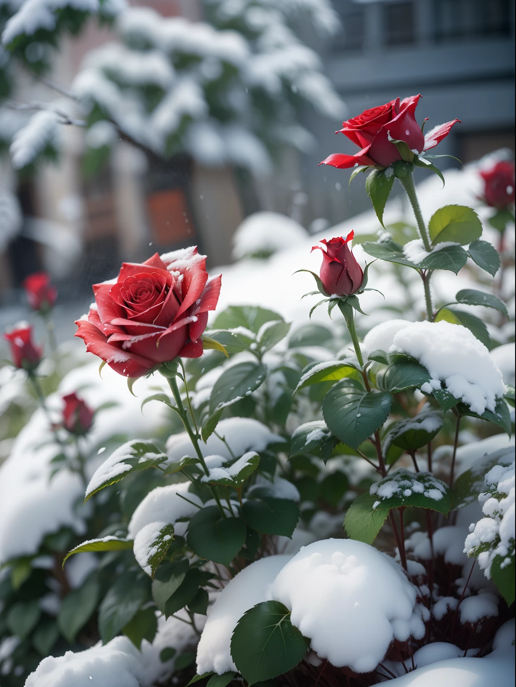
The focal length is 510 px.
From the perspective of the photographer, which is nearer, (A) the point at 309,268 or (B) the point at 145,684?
(B) the point at 145,684

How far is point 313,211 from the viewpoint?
6.67 feet

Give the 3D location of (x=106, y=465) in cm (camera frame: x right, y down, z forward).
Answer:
(-14, 11, 46)

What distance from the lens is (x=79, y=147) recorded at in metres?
4.87

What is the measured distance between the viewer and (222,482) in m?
0.43

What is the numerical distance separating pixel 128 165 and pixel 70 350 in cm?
294

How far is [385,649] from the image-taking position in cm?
36

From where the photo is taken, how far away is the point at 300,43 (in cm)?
285

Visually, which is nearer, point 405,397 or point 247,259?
point 405,397

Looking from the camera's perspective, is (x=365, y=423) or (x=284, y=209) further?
(x=284, y=209)

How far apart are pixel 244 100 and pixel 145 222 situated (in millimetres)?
1523

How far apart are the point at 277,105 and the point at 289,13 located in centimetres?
64

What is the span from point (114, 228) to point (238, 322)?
3.63 metres

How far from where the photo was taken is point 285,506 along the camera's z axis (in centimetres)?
51

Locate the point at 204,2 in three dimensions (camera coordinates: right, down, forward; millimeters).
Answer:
(-385, -2436, 3641)

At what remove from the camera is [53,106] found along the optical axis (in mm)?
996

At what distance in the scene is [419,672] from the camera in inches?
14.5

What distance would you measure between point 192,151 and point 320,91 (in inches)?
46.9

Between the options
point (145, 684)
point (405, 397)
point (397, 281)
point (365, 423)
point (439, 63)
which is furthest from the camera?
point (439, 63)

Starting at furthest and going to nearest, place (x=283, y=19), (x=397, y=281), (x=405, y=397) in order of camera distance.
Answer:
(x=283, y=19), (x=397, y=281), (x=405, y=397)

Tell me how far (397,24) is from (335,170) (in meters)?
0.91

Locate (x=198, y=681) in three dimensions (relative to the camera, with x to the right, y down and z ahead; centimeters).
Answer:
(-6, 35, 52)

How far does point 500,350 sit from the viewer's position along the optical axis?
70 centimetres
